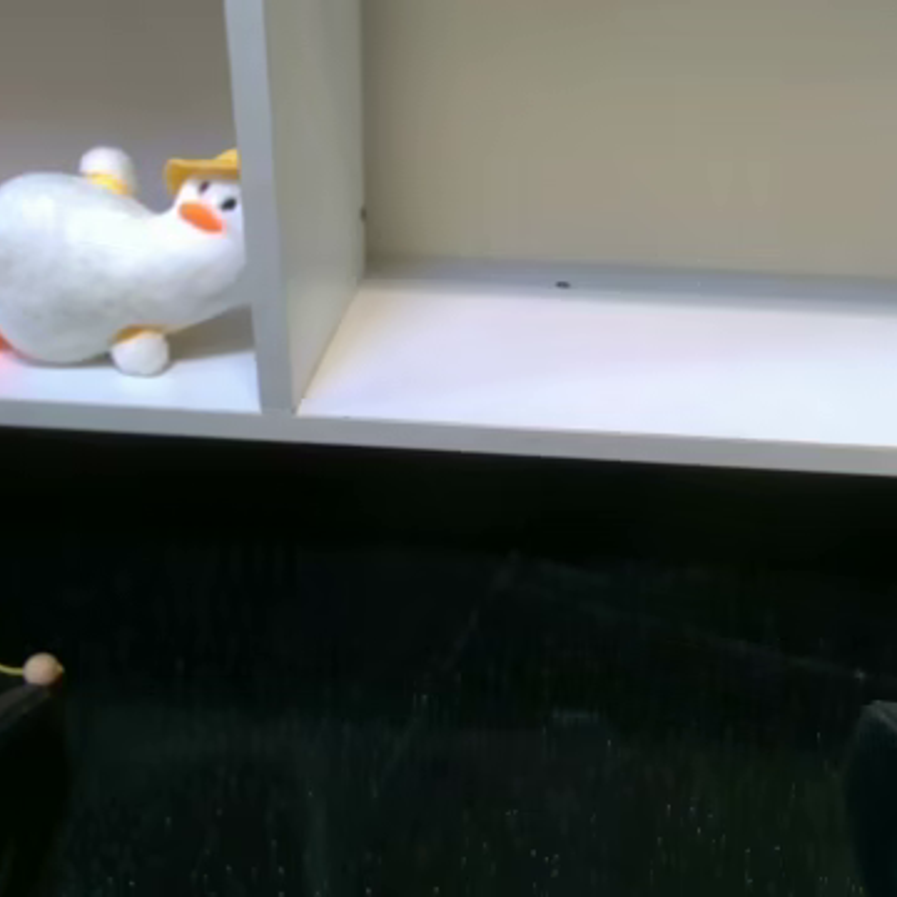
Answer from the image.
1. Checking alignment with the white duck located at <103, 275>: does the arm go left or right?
Left!
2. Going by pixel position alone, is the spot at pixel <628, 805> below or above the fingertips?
Below
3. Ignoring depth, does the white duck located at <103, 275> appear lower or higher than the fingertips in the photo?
Higher
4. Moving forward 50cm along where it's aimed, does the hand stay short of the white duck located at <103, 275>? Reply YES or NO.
NO
